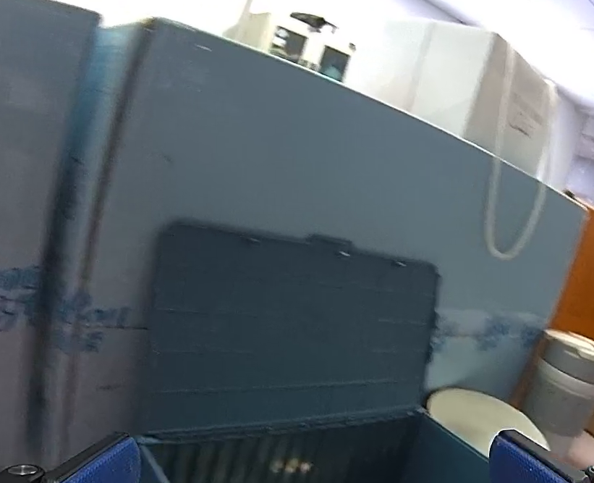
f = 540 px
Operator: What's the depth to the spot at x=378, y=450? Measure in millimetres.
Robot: 337 mm
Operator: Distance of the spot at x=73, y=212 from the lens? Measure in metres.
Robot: 0.225 m
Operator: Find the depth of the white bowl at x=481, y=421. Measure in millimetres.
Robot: 404 mm
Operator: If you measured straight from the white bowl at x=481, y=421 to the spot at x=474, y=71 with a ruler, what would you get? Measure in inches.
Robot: 10.8 in
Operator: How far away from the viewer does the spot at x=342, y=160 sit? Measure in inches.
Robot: 11.4 in
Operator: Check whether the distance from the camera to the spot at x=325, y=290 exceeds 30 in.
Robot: No
